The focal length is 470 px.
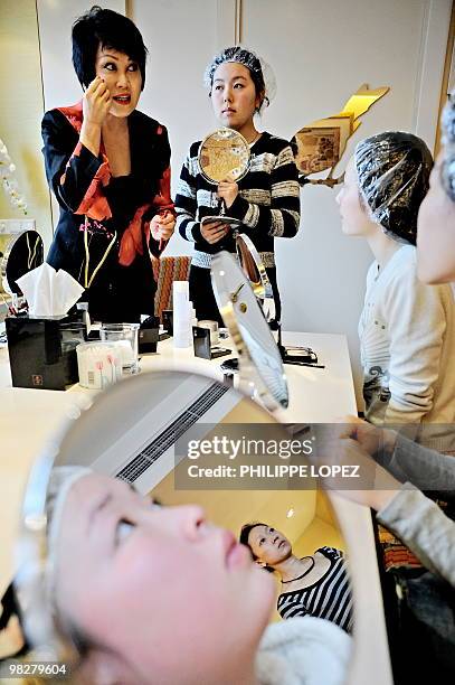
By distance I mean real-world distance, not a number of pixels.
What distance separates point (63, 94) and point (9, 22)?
57 centimetres

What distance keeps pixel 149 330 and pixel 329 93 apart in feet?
5.90

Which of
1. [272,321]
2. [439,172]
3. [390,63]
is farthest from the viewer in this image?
[390,63]

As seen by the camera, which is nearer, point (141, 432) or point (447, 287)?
point (141, 432)

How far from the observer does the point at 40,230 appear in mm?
2678

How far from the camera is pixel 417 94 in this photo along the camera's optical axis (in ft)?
7.91

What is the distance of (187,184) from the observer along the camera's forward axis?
6.16 feet

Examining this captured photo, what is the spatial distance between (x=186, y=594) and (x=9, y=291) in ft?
5.03

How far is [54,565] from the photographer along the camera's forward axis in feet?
0.87

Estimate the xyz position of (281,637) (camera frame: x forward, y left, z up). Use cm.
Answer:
(35, -4, -22)

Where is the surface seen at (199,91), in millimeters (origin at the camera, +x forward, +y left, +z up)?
(2500, 148, 1328)

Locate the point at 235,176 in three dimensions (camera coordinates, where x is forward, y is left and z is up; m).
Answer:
(1.77, -0.03, 0.62)

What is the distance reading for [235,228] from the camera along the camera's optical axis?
1811 mm

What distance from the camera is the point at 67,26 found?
7.63 ft

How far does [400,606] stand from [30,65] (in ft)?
9.49

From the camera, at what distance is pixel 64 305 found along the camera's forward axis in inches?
52.0

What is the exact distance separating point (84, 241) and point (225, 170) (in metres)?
0.61

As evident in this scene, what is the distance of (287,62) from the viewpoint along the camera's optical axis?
8.16ft

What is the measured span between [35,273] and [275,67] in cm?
191

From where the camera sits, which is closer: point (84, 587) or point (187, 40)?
point (84, 587)

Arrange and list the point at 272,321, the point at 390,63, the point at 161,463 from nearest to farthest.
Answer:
the point at 161,463, the point at 272,321, the point at 390,63

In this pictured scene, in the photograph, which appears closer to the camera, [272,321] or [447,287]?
[447,287]

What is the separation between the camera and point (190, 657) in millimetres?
268
